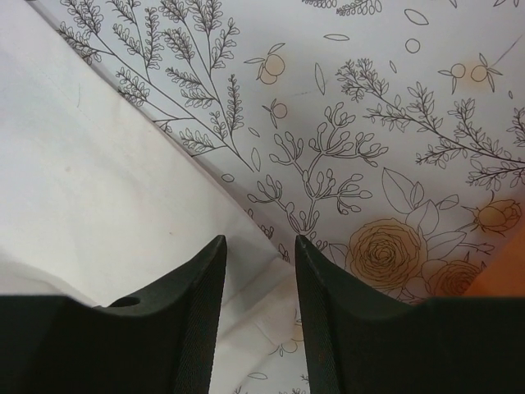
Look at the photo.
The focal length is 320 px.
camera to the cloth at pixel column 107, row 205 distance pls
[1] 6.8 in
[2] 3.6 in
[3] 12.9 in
1
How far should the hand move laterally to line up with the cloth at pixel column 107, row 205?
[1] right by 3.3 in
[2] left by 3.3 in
2
